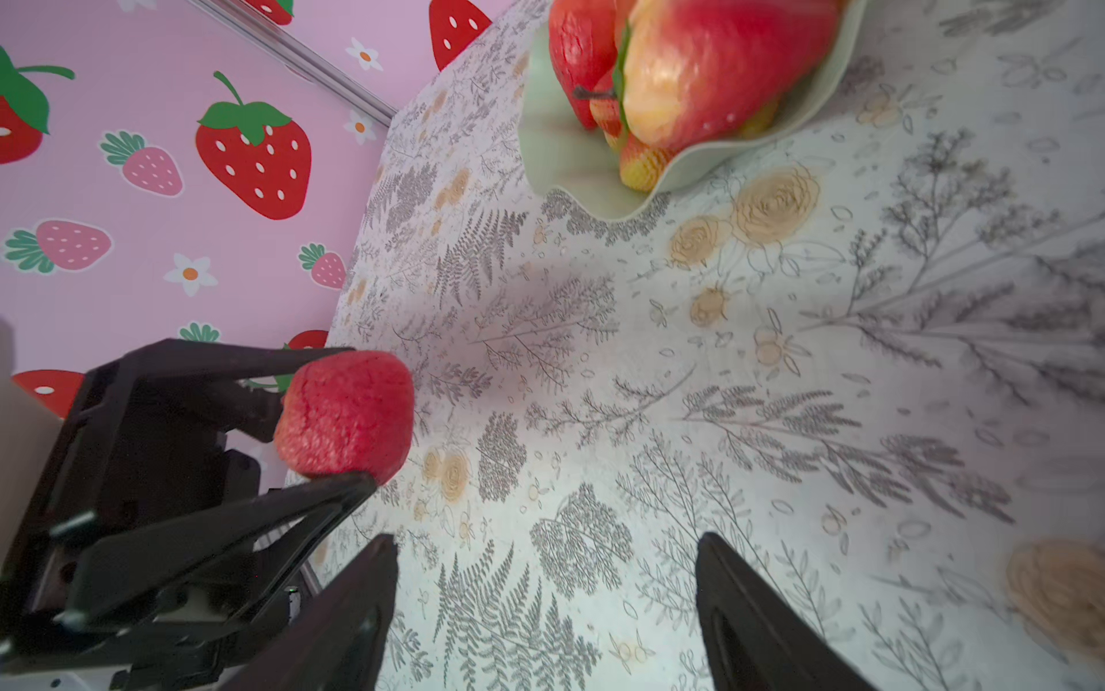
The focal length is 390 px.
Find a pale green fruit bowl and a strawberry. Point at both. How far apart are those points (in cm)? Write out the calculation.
Pale green fruit bowl: at (570, 162), depth ~ 24.6 cm
Strawberry: at (251, 145), depth ~ 67.7 cm
Offset across the image ~ 57.2 cm
Depth offset = 67.7 - 24.6 = 43.1 cm
Total distance = sqrt(offset across the image**2 + depth offset**2) = sqrt(57.2**2 + 43.1**2) = 71.6 cm
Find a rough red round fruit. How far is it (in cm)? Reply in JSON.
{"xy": [347, 421], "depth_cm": 12.3}
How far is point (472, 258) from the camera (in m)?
0.40
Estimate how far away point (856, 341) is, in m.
0.16
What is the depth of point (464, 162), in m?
0.47
